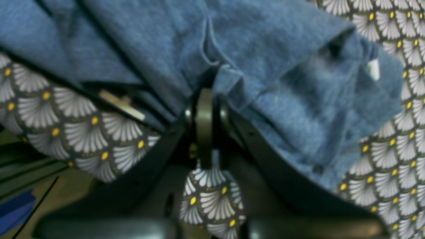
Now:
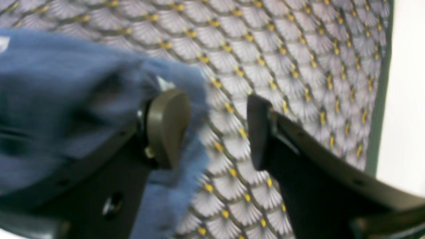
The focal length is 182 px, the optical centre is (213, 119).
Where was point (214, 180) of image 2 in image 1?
[349, 180]
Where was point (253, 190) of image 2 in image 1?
[380, 203]
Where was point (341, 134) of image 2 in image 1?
out of view
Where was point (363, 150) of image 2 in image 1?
out of view
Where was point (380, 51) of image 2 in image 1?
out of view
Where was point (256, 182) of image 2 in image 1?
[385, 196]
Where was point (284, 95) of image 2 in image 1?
out of view
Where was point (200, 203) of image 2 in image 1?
hidden
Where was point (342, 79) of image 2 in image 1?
out of view
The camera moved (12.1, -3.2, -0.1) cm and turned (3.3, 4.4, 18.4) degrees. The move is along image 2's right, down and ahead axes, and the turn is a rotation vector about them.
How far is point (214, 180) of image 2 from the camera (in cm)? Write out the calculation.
Same point in image 1: (349, 180)
Lens distortion: small
With the camera's turn undone = (349, 180) rotated by (-3.3, -4.4, -18.4) degrees = (343, 146)
Parallax in x = 343 - 214 = 129 px
Pixels from centre = 343 - 213 = 130 px
Depth = (focal length * move right - pixels from centre * move ahead) / parallax = (182 * 12.1 - 130 * (-0.1)) / 129 = (2202.2 - (-13)) / 129 = 2215.2 / 129 = 17.2 cm
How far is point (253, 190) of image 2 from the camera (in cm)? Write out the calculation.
Same point in image 1: (380, 203)
Lens distortion: small
With the camera's turn undone = (380, 203) rotated by (-3.3, -4.4, -18.4) degrees = (377, 157)
Parallax in x = 377 - 253 = 124 px
Pixels from centre = 377 - 213 = 164 px
Depth = (focal length * move right - pixels from centre * move ahead) / parallax = (182 * 12.1 - 164 * (-0.1)) / 124 = (2202.2 - (-16.4)) / 124 = 2218.6 / 124 = 17.9 cm
